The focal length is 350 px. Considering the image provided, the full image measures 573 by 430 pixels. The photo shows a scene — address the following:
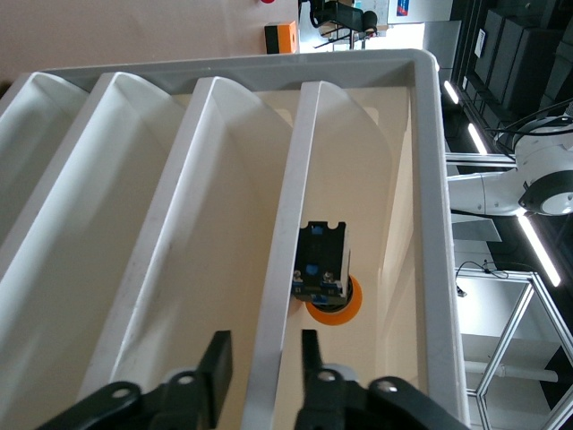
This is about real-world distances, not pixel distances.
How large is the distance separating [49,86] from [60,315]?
164 mm

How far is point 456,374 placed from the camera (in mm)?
117

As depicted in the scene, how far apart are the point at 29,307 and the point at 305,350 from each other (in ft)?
0.482

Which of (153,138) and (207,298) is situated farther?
(153,138)

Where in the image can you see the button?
(324, 273)

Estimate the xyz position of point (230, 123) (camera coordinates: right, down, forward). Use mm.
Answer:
(-40, -65, 236)

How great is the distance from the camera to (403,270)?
215 millimetres

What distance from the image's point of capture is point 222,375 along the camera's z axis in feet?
0.468

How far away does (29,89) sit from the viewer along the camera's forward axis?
0.240 metres

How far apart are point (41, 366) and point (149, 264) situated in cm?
9.0

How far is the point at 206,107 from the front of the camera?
207mm

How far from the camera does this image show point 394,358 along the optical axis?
0.901 feet

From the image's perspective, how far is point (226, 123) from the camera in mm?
235

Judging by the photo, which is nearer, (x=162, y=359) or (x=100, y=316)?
(x=162, y=359)

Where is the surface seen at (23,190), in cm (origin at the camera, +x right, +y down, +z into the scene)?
(-17.9, -1.9, 23.1)

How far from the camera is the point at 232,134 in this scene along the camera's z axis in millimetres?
244

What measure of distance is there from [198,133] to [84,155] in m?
0.072

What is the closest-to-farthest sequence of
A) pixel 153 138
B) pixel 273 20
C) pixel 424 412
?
1. pixel 424 412
2. pixel 153 138
3. pixel 273 20
